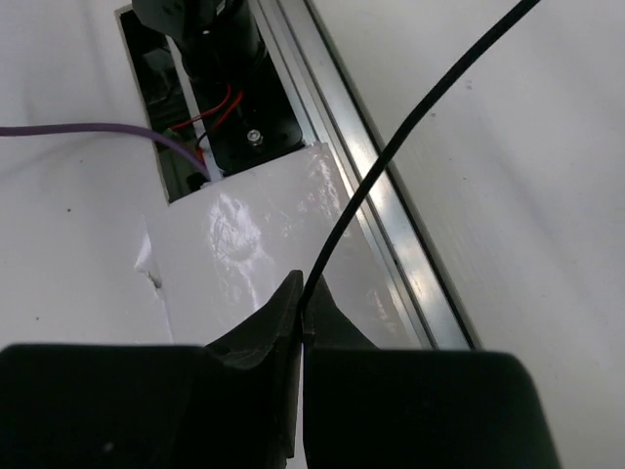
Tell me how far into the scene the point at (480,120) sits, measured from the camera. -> 11.6 inches
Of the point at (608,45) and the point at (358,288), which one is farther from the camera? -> the point at (608,45)
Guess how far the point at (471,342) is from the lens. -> 9.9 inches
